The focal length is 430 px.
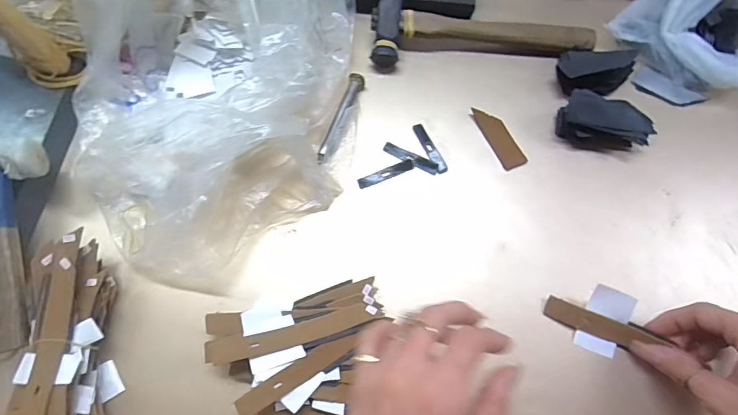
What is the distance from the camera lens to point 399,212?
382 mm

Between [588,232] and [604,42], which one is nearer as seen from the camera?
[588,232]

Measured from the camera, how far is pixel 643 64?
0.426 meters

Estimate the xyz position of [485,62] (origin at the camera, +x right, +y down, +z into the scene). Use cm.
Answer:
(11.8, -14.7, 44.0)

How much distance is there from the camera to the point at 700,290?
0.352 metres

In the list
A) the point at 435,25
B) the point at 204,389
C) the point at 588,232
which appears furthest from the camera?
the point at 435,25

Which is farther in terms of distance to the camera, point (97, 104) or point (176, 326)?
point (97, 104)

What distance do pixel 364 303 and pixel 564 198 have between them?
7.95 inches

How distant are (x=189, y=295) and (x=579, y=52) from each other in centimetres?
42.3

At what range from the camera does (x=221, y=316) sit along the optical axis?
33.3cm

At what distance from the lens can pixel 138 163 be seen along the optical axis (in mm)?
343

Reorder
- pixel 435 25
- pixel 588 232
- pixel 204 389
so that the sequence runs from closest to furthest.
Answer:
pixel 204 389
pixel 588 232
pixel 435 25

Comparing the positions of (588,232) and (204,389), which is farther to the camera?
(588,232)

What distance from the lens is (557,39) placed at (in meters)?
0.419

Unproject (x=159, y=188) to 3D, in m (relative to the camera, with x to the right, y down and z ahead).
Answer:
(-0.165, -0.015, 0.342)

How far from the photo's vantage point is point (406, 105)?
1.390 feet

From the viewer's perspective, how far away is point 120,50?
15.10 inches

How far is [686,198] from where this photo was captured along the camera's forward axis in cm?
38.4

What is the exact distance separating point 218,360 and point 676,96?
0.469m

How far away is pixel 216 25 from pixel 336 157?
0.174 metres

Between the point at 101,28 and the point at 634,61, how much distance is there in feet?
1.609

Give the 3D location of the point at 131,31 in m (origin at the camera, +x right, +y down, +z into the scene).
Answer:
(-0.207, -0.154, 0.379)

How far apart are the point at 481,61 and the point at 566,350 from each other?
0.926 ft
